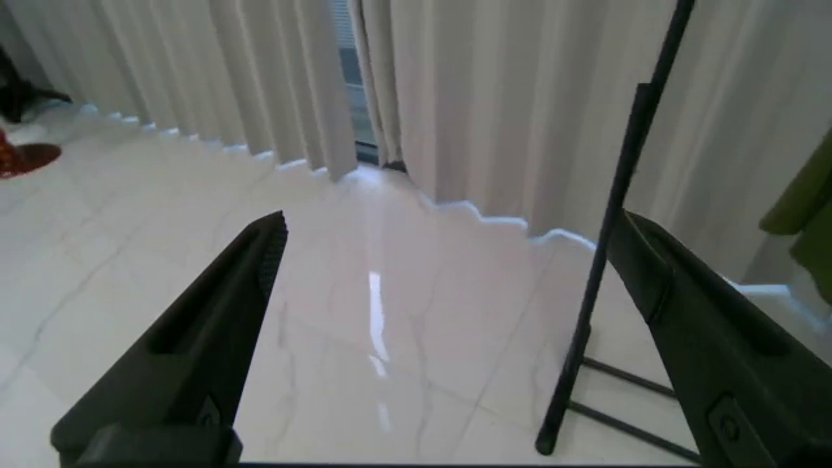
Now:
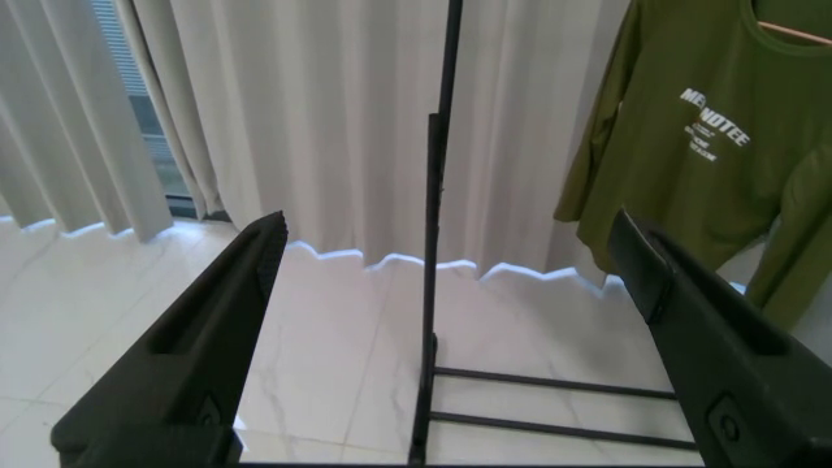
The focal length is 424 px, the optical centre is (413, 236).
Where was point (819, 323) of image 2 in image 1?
out of view
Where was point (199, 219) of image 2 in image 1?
[380, 166]
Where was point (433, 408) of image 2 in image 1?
[573, 398]
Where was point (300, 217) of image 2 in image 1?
[471, 177]
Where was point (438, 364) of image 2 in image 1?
[587, 355]
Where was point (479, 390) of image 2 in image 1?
[628, 395]
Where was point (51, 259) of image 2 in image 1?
[267, 184]
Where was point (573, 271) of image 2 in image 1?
[784, 289]
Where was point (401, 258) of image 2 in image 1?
[566, 235]
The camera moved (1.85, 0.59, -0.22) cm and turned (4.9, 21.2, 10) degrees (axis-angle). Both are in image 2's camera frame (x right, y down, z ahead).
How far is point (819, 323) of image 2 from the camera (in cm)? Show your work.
In image 1: out of view, so can't triangulate
Estimated depth ≈ 75.3 cm
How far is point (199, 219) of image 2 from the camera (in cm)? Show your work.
In image 1: (380, 166)
Lens distortion: small
Corrected for the turn = (380, 166) rotated by (-4.9, -21.2, -10) degrees = (201, 220)
Shift in x = 201 - 199 = 2 px, too small to triangulate
Estimated depth ≈ 176.9 cm
